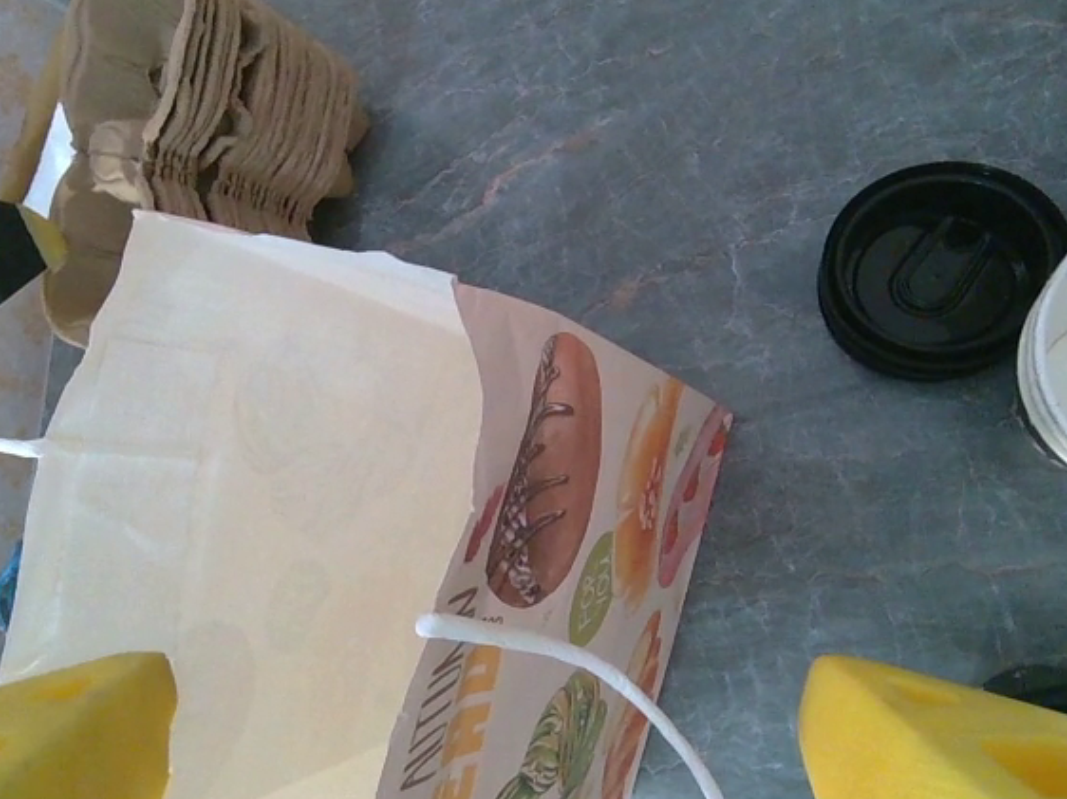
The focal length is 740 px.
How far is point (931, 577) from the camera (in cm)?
33.2
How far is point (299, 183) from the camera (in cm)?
45.9
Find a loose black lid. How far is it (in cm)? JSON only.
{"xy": [946, 266], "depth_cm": 31.5}
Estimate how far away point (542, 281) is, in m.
0.442
